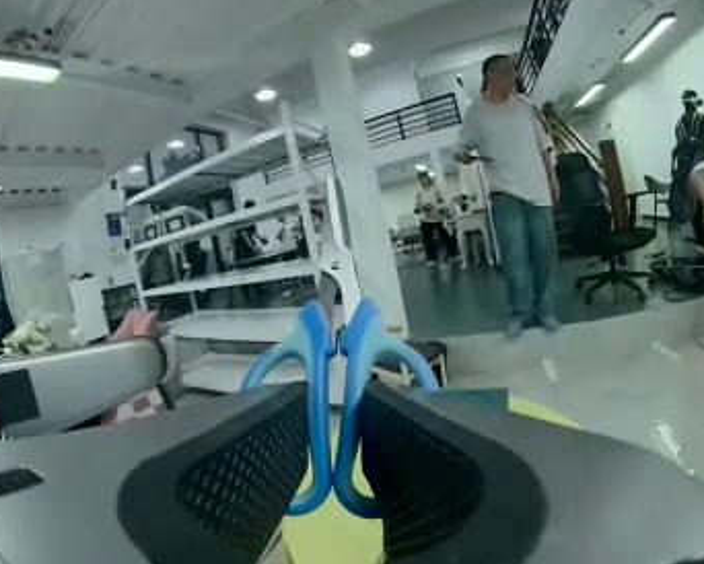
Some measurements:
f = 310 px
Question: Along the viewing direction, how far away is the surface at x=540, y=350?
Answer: 182.3 cm.

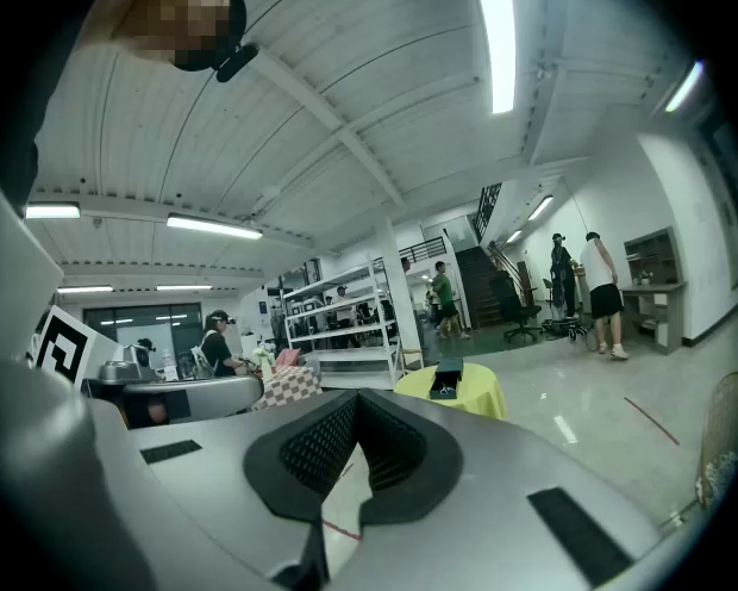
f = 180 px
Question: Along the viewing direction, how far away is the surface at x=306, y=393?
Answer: 154.3 cm.

